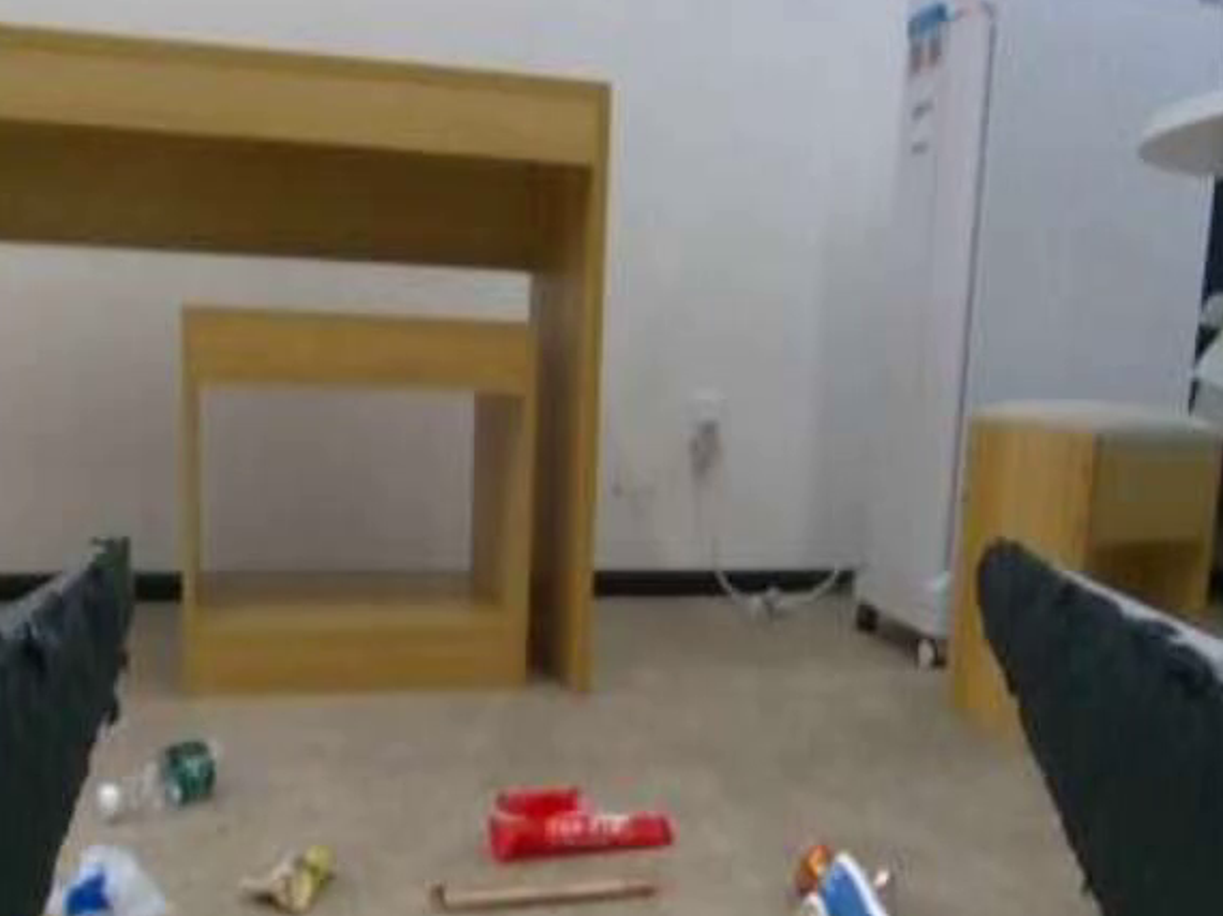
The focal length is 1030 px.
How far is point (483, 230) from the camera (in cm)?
202.6
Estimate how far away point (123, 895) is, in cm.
101.6
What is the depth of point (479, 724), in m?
1.647
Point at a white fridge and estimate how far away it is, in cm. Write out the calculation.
Pixel: (1050, 252)
Edges: (889, 297), (1194, 334)
Size in pixels = sqrt((1194 - 889)^2 + (334 - 297)^2) = 307 px
Actual size ≈ 60.4 cm
Depth = focal length * actual size / size in pixels = 1030 * 60.4 / 307 = 202.6 cm
